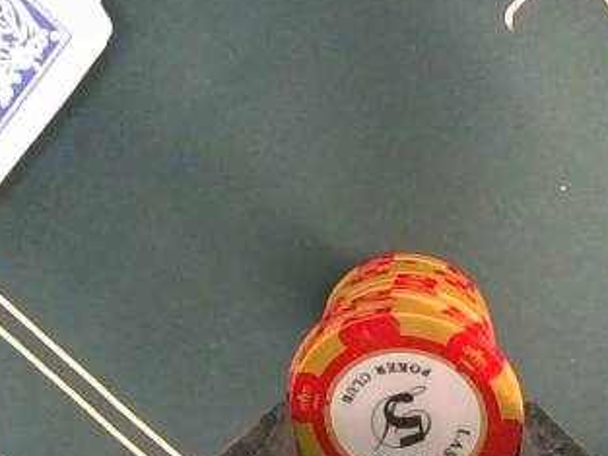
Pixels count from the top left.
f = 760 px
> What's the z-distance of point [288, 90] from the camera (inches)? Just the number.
6.5
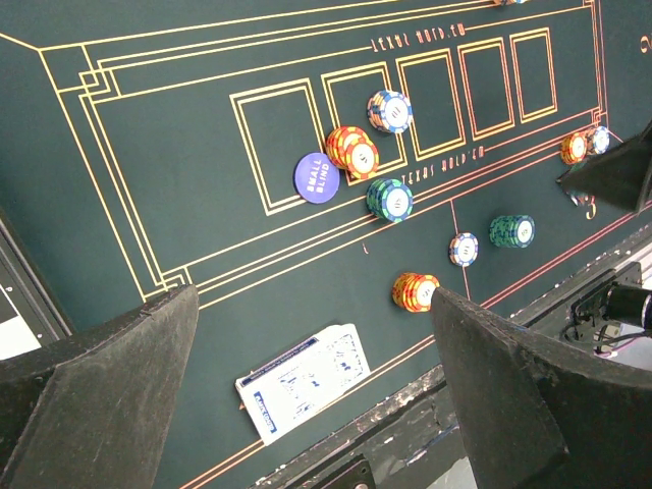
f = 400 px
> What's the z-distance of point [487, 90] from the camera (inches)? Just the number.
18.8
